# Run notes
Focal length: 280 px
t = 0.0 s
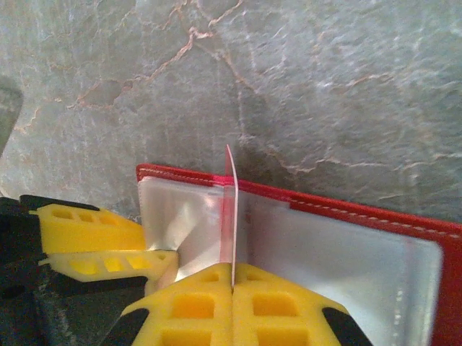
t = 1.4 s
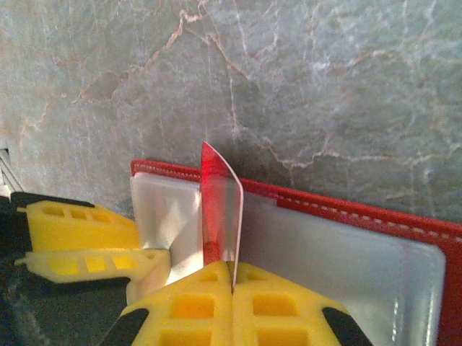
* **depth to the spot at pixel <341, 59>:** 7.7 centimeters
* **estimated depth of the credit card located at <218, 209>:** 11.1 centimeters
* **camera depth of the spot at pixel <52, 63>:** 23.4 centimeters
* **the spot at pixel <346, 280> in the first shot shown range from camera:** 9.7 centimeters
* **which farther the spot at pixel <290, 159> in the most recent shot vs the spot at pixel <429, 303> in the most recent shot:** the spot at pixel <290, 159> in the most recent shot
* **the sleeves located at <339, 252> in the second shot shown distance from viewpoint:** 8.1 centimeters
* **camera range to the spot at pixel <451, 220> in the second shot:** 6.7 centimeters
